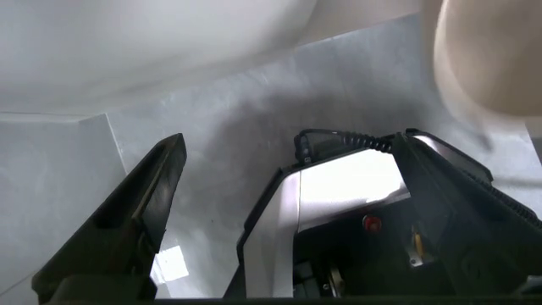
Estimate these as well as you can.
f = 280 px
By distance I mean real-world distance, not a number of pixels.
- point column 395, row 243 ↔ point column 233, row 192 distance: 15 in
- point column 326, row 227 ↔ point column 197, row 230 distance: 14 in
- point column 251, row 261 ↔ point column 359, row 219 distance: 7 in
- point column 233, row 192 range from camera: 26 in
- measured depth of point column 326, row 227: 18 in
